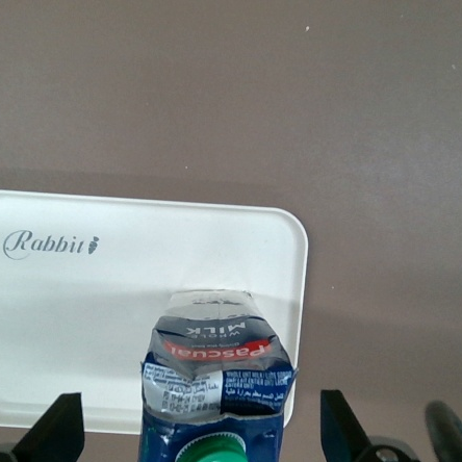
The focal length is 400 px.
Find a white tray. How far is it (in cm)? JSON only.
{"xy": [60, 322], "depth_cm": 37.3}
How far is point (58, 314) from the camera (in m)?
0.372
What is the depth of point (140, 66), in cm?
35.1
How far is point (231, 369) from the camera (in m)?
0.173
